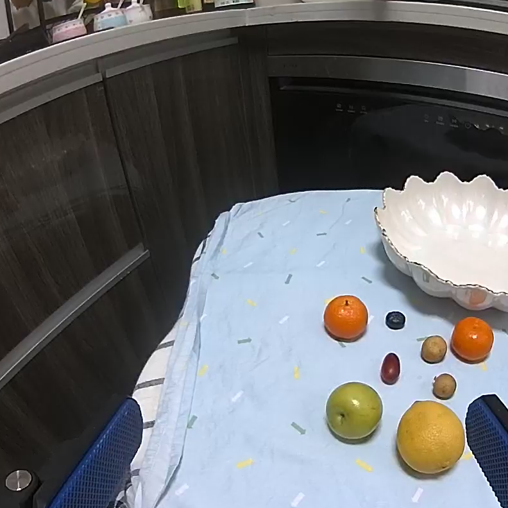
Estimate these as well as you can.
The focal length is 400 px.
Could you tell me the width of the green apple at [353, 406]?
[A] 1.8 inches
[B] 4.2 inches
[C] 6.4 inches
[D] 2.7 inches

A

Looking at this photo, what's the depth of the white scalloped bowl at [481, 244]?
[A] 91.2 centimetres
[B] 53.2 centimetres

B

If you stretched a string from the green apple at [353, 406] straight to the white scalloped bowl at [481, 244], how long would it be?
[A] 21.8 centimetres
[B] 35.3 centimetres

B

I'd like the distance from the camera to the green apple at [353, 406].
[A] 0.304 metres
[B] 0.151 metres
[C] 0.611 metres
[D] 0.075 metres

A

